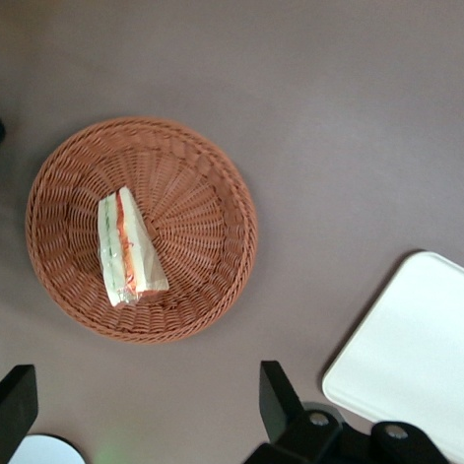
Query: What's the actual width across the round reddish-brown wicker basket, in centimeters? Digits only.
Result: 29.1
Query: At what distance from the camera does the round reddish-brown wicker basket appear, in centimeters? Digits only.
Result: 46.1
